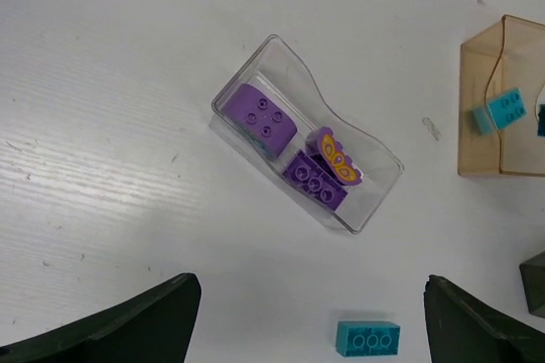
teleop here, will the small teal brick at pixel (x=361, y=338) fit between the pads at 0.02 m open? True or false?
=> false
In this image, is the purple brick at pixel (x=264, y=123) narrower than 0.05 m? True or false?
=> true
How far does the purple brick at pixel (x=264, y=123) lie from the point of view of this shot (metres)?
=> 0.328
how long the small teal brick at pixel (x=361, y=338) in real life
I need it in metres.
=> 0.068
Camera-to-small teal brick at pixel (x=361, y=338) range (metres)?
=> 0.403
